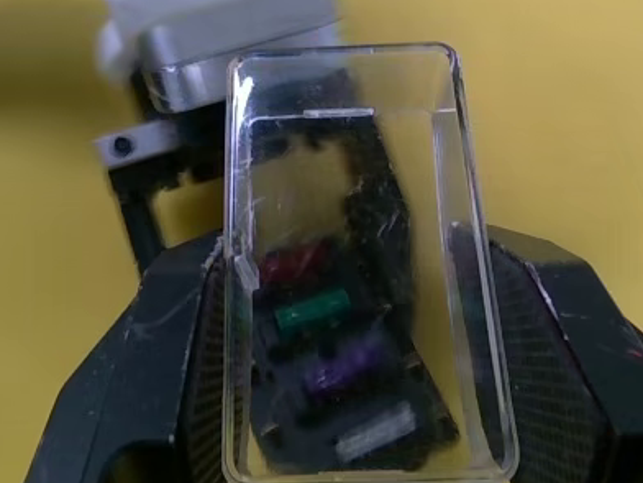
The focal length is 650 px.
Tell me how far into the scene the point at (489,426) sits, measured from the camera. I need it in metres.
0.086 metres.
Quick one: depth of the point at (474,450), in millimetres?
87 millimetres.
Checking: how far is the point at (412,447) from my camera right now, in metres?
0.091 metres.
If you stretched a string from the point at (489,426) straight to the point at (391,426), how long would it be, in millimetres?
14 millimetres.
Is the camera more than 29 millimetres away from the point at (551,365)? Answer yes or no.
Yes.
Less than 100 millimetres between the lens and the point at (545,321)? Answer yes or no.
Yes.
